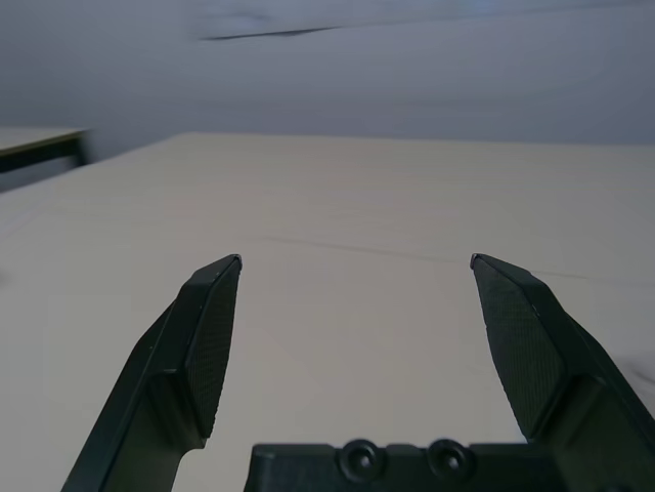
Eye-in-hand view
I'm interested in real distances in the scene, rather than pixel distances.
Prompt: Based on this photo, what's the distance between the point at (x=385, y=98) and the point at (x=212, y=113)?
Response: 17.8 in or so.

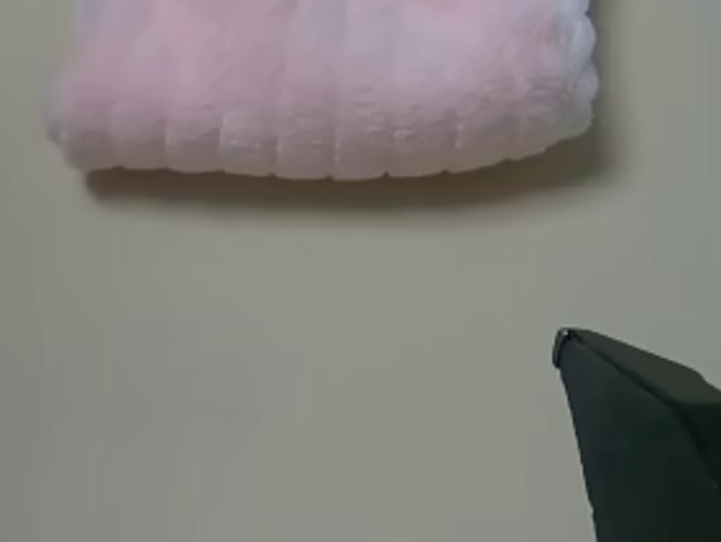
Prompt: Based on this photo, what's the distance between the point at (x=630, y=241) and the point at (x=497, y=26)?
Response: 2.3 in or so.

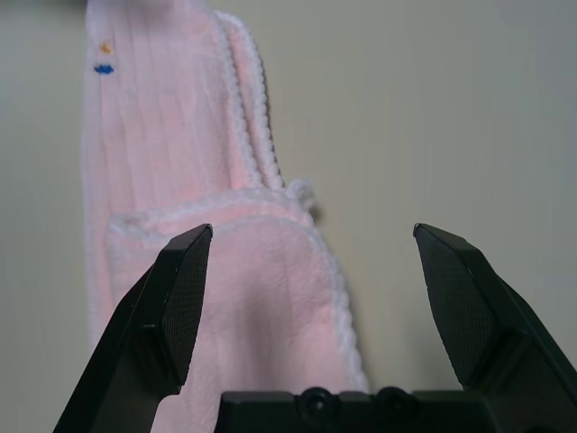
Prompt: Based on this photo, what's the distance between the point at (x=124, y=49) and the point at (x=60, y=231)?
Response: 6.1 in or so.

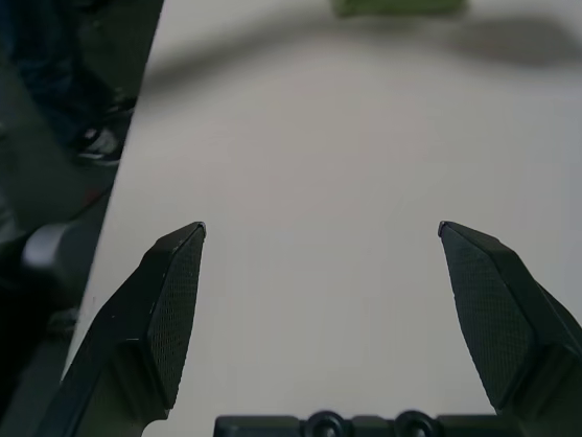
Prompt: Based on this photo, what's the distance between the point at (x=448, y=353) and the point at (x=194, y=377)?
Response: 5.4 in or so.

